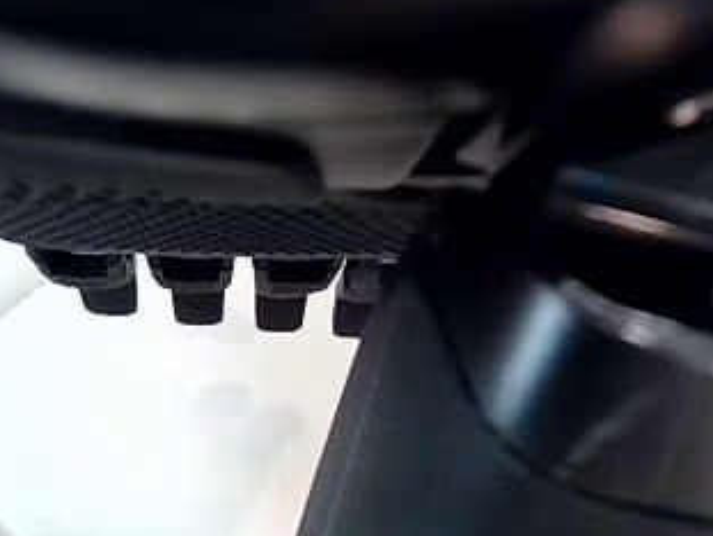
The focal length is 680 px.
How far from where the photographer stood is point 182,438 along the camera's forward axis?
0.25m

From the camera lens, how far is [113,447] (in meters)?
0.25

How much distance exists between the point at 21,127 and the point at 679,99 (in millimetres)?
47

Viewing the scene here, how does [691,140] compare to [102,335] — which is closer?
[691,140]

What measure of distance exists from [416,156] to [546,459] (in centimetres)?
2.4

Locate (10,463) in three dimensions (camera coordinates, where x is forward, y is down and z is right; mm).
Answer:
(283, 86, -157)

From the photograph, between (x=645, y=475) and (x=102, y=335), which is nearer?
(x=645, y=475)

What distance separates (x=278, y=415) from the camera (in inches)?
10.12

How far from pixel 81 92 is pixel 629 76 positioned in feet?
0.12

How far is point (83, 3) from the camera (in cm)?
4.5

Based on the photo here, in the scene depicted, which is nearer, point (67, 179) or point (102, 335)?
point (67, 179)

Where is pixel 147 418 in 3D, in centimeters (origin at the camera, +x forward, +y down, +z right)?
(24.6, 5.6, -7.9)

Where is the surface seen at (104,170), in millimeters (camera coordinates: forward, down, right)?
(57, -8, -21)

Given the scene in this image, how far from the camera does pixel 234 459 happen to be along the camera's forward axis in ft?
0.81

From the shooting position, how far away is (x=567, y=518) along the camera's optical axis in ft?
0.15

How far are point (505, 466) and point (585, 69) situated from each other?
27 millimetres

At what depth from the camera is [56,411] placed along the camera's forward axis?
0.25 meters

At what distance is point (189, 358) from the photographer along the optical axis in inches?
9.94

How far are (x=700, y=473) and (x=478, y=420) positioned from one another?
0.01m

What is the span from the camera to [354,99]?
51 mm
